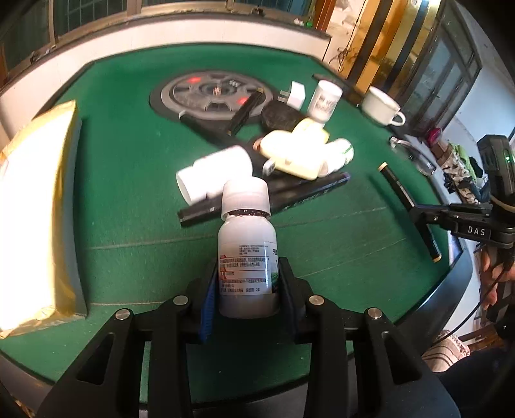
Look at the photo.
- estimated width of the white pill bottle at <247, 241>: 3.2 cm
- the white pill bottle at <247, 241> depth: 9.9 cm
